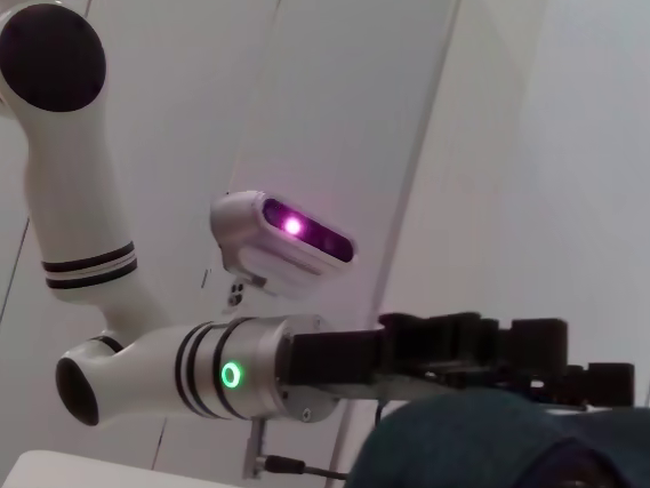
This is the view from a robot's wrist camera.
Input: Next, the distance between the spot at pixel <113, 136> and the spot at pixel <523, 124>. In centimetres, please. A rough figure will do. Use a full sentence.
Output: Going straight from the spot at pixel <113, 136> to the spot at pixel <523, 124> covers 79 centimetres.
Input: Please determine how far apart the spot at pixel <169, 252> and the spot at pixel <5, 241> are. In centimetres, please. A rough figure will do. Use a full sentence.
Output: The vector from the spot at pixel <169, 252> to the spot at pixel <5, 241> has a length of 31 centimetres.
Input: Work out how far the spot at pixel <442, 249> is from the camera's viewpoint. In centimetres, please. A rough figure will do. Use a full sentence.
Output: The spot at pixel <442, 249> is at a depth of 123 centimetres.
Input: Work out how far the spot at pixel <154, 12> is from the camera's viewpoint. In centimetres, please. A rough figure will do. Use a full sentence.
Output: In this image, the depth of the spot at pixel <154, 12> is roughly 140 centimetres.
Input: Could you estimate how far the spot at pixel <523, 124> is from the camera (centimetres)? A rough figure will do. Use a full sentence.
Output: Measured from the camera, the spot at pixel <523, 124> is 105 centimetres away.
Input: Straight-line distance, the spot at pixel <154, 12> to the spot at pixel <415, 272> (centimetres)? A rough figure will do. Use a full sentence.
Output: The spot at pixel <154, 12> and the spot at pixel <415, 272> sit about 73 centimetres from each other.
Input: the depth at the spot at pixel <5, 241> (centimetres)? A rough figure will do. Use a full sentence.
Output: The range from the camera to the spot at pixel <5, 241> is 137 centimetres.
